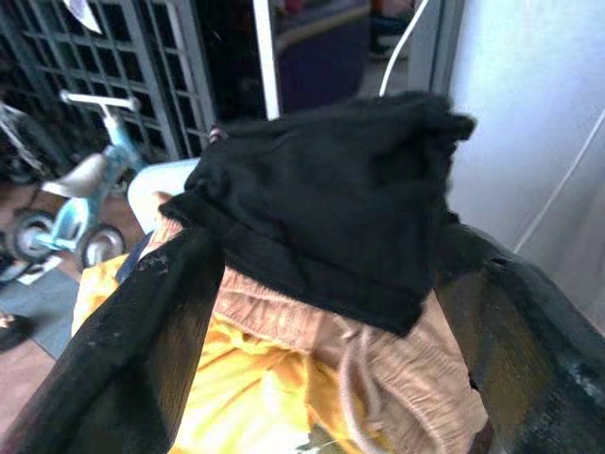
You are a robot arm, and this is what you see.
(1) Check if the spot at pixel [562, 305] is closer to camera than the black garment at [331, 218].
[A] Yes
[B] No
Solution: [A] Yes
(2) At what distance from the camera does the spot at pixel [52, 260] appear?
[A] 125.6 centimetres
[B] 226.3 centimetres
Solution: [A] 125.6 centimetres
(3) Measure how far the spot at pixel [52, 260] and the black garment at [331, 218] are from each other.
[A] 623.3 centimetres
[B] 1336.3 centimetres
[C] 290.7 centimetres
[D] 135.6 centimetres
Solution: [D] 135.6 centimetres
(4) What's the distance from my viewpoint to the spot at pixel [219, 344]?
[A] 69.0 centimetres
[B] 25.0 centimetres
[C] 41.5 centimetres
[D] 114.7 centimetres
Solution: [B] 25.0 centimetres
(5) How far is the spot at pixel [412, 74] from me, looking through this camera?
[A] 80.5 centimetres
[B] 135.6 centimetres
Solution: [A] 80.5 centimetres
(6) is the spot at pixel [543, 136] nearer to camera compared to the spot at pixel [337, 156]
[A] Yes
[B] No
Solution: [B] No
